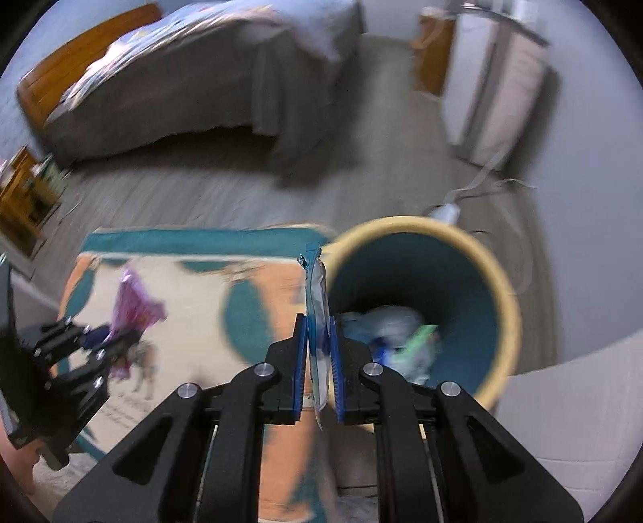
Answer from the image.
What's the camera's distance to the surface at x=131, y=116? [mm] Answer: ~645 millimeters
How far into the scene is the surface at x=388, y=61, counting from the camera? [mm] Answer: ~1393 millimeters
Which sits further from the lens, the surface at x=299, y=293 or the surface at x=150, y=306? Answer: the surface at x=299, y=293
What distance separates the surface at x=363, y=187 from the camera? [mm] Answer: ~686 millimeters
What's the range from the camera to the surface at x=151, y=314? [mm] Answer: ~182 millimeters
